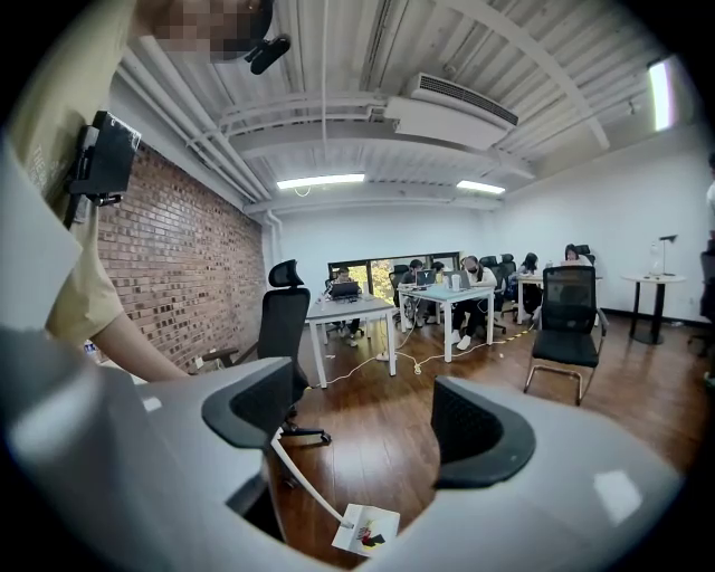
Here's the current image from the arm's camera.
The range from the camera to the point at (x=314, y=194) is 266 cm.
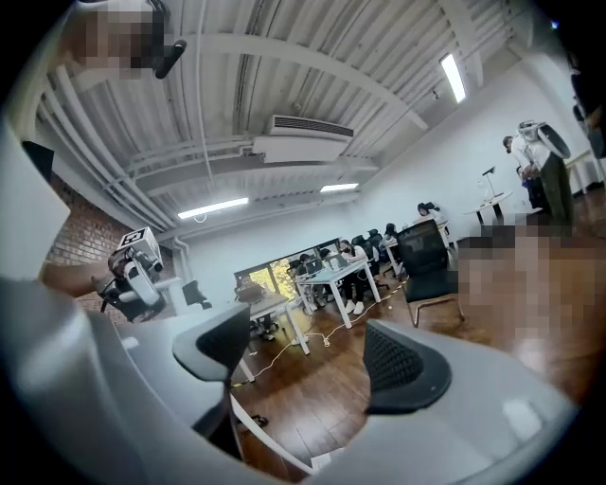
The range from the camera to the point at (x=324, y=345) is 146 cm.
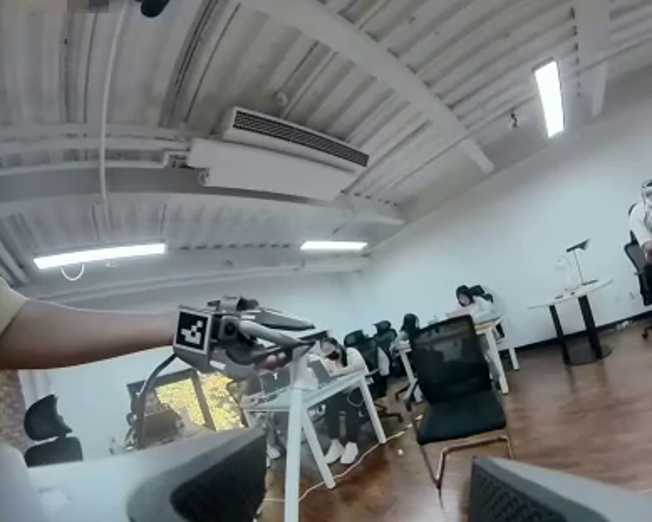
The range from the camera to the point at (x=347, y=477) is 148 cm.
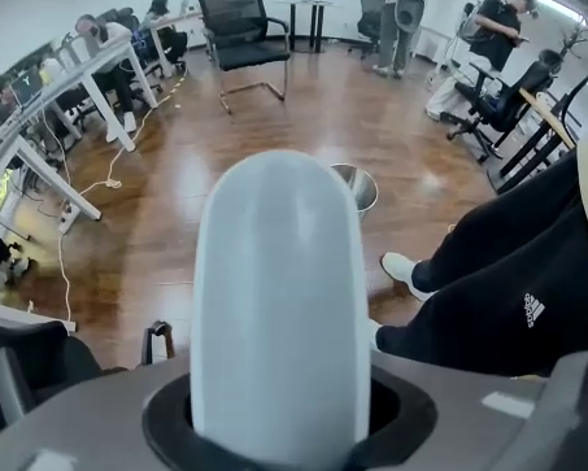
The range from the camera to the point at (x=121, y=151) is 122 cm.
